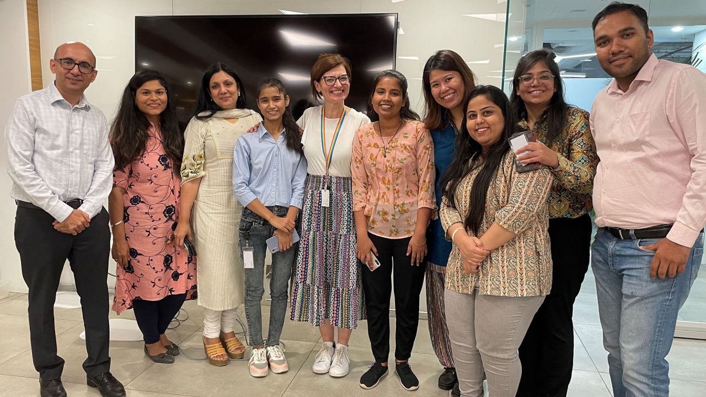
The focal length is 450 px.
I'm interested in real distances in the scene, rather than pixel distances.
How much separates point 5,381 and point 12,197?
1.08 m

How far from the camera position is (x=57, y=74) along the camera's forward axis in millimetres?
2199

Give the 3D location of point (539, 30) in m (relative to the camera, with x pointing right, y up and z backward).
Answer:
(0.93, 0.85, -2.27)

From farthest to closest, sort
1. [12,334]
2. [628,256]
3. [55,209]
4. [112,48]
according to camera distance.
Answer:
[112,48], [12,334], [55,209], [628,256]

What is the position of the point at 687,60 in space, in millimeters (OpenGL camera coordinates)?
(1707, 702, -2311)

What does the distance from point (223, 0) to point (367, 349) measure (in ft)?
9.14

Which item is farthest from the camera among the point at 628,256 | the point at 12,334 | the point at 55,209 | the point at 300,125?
the point at 12,334

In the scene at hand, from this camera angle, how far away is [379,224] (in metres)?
2.28

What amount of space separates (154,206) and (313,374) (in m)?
1.30

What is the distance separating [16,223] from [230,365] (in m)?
1.35

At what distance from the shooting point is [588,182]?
5.67 feet

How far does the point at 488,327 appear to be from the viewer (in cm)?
173

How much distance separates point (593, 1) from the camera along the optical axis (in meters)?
2.19

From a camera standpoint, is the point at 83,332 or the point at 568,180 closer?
the point at 568,180

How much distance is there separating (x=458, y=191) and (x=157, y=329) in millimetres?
2024

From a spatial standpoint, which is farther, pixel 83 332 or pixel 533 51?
pixel 83 332

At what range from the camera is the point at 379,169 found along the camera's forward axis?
223 centimetres

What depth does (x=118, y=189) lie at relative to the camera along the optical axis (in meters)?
2.48

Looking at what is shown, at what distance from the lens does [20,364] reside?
8.67 feet

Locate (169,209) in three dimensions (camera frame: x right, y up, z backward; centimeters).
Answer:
(-105, -6, -259)

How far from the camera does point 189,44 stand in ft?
11.3

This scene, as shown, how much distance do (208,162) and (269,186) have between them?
1.32 ft

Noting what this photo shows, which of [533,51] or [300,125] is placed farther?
[300,125]
